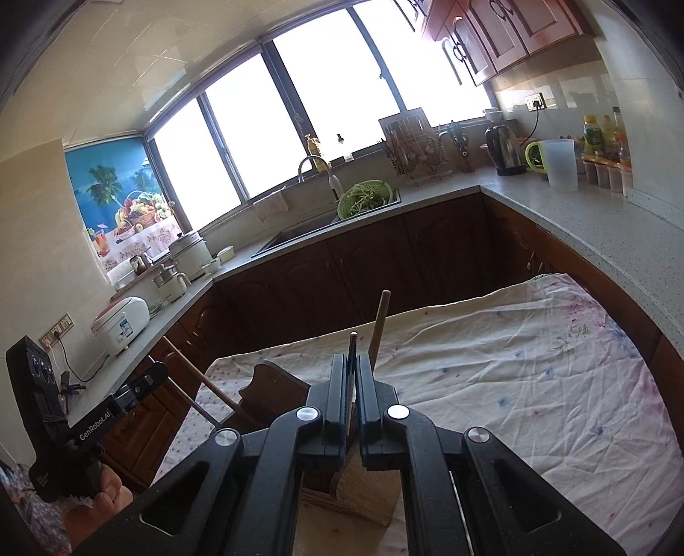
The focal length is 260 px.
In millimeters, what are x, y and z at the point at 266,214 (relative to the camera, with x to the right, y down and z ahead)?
(-544, -533, 1658)

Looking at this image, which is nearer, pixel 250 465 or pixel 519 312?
pixel 250 465

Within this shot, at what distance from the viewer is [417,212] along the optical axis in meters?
1.015

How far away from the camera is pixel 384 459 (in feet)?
0.211

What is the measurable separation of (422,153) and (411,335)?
115.6 cm

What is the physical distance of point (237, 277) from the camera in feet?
4.275

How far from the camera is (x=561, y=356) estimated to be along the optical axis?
251 mm

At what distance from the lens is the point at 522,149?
84.4 centimetres

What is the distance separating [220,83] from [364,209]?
1627 mm

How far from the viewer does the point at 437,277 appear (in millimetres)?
1152

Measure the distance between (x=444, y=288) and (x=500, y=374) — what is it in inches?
36.83

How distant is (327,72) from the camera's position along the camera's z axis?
4.275 feet

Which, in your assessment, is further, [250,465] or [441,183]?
[441,183]

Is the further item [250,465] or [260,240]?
[260,240]

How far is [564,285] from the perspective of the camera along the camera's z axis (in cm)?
33.1

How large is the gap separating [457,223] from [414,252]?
228 millimetres

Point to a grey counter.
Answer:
(577,223)

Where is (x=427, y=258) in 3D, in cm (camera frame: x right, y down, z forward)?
(35.2, -15.1, 111.5)
